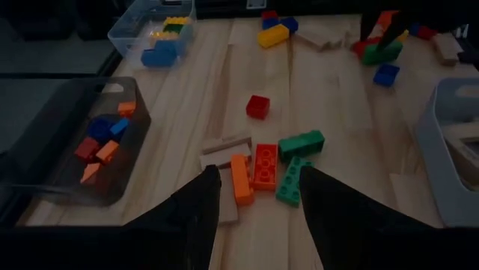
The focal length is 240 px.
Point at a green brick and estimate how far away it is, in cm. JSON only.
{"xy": [288, 196], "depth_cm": 31.2}
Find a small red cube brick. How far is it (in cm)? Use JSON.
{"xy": [258, 104], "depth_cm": 40.6}
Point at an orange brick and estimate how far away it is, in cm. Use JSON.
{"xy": [240, 169], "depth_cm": 32.8}
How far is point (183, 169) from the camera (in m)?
0.373
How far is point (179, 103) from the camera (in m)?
0.461
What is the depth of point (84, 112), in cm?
44.9
